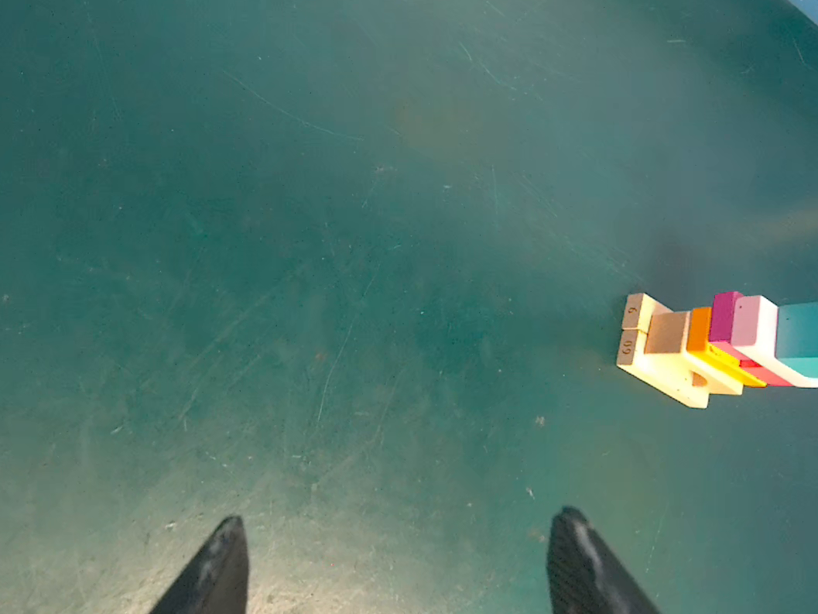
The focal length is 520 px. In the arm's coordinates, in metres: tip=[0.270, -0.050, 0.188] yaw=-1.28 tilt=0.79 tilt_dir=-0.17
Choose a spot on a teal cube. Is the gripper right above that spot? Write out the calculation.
Teal cube: pixel (808, 342)
Spot straight below the gripper: (241, 432)
Error right in the image ≈ 0.267 m
Error up in the image ≈ 0.039 m
Image right, in the arm's axes = (cos(yaw), sin(yaw)) = (cos(-1.28), sin(-1.28)) = (0.287, -0.958)
Image up, in the arm's axes = (-sin(yaw), cos(yaw)) = (0.958, 0.287)
Move = error right * image right + error up * image up = 0.267 * (0.287, -0.958) + 0.039 * (0.958, 0.287) = (0.114, -0.245) m
Goal = tip + move = (0.270, -0.050) + (0.114, -0.245) = (0.384, -0.295) m
Length of the move = sqrt(0.114^2 + (-0.245)^2) = 0.270 m
Lined up (within 0.02 m)? 0.270 >= 0.02, so no
